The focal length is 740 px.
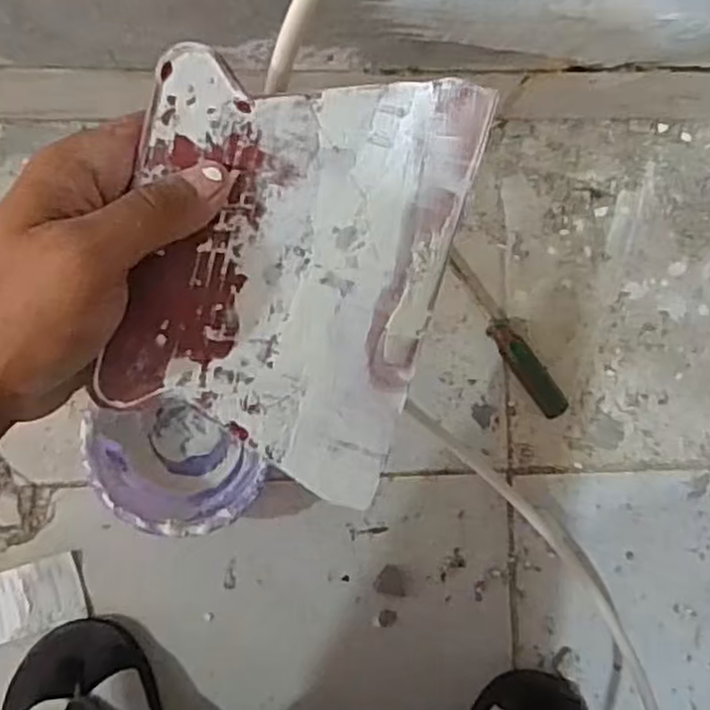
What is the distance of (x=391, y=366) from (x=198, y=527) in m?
0.262

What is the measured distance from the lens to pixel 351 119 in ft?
0.909

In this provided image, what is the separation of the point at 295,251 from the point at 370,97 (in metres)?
0.064

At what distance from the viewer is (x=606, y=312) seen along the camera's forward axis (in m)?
0.601

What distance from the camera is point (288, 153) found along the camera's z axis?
0.906 ft

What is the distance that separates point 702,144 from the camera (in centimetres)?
61.4

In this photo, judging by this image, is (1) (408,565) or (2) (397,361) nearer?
(2) (397,361)

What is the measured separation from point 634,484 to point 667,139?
0.285 metres

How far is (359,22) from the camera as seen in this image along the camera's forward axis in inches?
17.09

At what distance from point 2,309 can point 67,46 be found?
29.3cm

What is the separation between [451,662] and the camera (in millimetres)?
566

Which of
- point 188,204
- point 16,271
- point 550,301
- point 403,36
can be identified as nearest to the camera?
point 16,271

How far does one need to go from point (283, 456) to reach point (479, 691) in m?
0.359

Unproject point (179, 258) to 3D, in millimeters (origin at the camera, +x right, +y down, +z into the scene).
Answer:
(-66, -36, 278)

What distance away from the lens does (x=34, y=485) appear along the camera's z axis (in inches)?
21.82

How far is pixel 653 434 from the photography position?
59.2cm

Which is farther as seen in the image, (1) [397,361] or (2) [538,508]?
(2) [538,508]

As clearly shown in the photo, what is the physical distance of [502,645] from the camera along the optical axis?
1.866ft

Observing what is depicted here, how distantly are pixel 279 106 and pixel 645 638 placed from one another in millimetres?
507

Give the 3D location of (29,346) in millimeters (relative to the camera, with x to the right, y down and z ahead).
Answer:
(-103, -3, 234)

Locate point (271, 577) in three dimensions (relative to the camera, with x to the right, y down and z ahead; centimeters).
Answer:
(-6.3, 16.8, 55.7)

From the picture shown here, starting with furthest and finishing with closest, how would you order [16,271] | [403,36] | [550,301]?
[550,301] > [403,36] > [16,271]

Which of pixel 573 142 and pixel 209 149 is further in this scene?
pixel 573 142
